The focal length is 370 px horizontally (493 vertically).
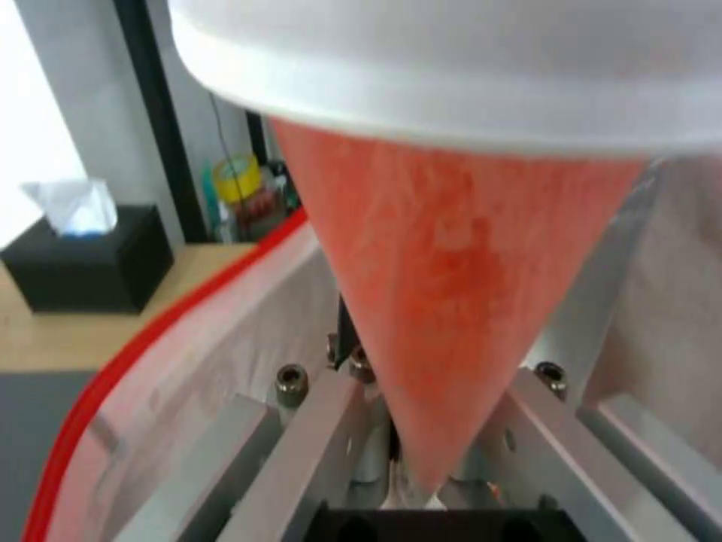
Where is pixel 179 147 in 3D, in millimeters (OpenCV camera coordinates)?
(-391, -197, 787)

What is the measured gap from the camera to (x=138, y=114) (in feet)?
2.538

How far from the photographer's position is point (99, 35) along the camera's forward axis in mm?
676

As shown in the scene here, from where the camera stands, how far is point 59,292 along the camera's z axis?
1.855ft

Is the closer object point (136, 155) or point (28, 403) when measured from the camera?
point (28, 403)

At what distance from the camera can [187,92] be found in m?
0.902

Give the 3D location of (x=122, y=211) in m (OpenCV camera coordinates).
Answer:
(-0.411, -0.075, 0.628)

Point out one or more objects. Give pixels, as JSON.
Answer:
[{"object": "cup", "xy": [452, 272]}]

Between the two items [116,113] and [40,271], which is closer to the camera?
[40,271]

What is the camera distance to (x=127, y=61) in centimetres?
73.9

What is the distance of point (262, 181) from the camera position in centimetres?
97.6

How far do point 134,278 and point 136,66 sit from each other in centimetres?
32.3

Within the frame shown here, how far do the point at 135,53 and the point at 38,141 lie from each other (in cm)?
19.9

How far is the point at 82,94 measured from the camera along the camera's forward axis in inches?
25.67

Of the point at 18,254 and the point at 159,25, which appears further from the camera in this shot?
the point at 159,25

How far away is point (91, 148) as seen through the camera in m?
0.676

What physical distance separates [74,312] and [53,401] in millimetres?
135

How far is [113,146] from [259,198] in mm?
330
